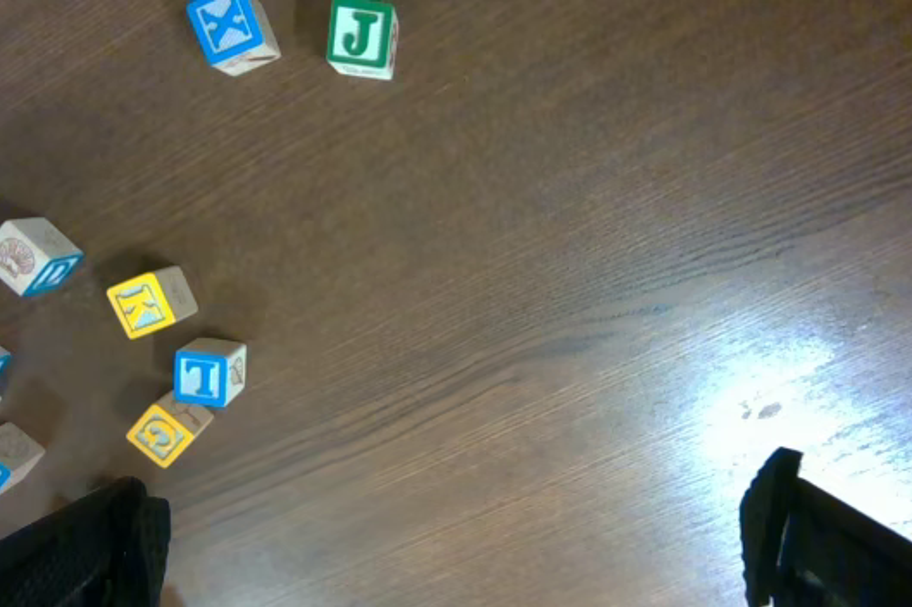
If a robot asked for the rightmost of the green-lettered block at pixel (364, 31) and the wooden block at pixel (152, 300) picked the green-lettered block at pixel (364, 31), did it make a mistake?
no
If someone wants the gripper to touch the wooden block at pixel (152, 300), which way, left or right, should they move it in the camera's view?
left
